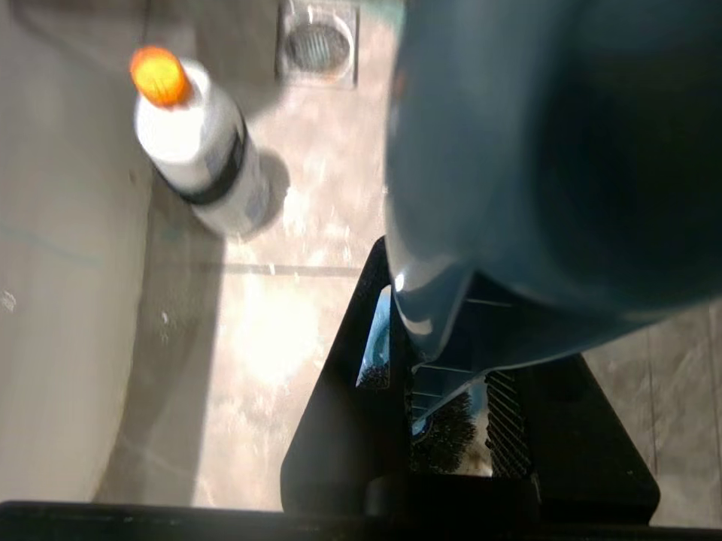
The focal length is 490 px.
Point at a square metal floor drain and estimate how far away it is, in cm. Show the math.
Pixel: (317, 42)
Edges: (277, 42), (357, 45)
Apparent size = √((357 − 277)² + (45 − 42)²) = 80 px
Physical size ≈ 9.9 cm
Depth = focal length × physical size / apparent size = 490 × 9.9 / 80 = 60.6 cm
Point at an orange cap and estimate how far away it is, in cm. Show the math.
Pixel: (157, 72)
Edges: (136, 87), (181, 65)
Apparent size = √((181 − 136)² + (87 − 65)²) = 50 px
Physical size ≈ 3.1 cm
Depth = focal length × physical size / apparent size = 490 × 3.1 / 50 = 30.4 cm
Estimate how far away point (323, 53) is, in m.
0.605
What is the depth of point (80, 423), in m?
0.424
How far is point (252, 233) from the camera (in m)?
0.561
